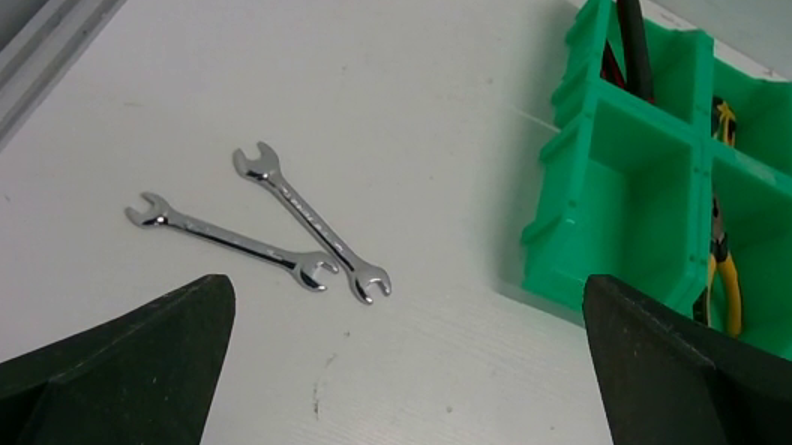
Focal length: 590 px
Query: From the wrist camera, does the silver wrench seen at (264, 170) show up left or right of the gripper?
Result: Left
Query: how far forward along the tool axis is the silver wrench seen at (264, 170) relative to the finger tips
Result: Roughly 228 millimetres
